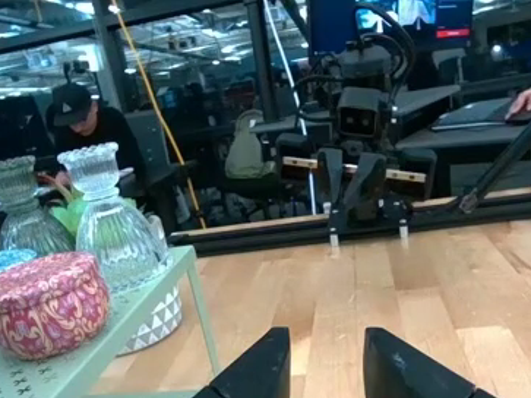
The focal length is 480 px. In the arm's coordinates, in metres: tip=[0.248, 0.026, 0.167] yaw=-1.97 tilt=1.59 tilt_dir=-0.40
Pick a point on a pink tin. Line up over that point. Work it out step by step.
Pink tin: at (43, 302)
Spot straight below the gripper: below the picture
Offset right in the picture ~ -0.129 m
Offset up in the picture ~ 0.111 m
Picture right, in the arm's axes = (cos(yaw), sin(yaw)) = (cos(-1.97), sin(-1.97)) = (-0.389, -0.921)
Picture up, in the arm's axes = (-sin(yaw), cos(yaw)) = (0.921, -0.389)
Move = offset right * picture right + offset up * picture up = -0.129 * (-0.389, -0.921) + 0.111 * (0.921, -0.389) = (0.152, 0.076) m
Target = tip + move = (0.248, 0.026) + (0.152, 0.076) = (0.400, 0.102) m
Distance to move = sqrt(0.152**2 + 0.076**2) = 0.170 m
Lined up before the move (within 0.02 m)? 0.170 >= 0.02, so no
